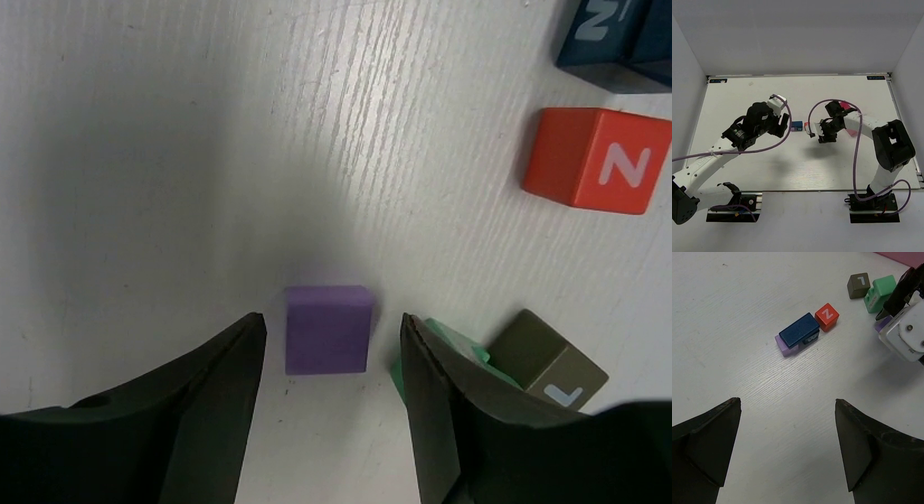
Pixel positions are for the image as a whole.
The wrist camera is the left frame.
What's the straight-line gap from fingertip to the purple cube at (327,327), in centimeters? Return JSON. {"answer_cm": 0.4}
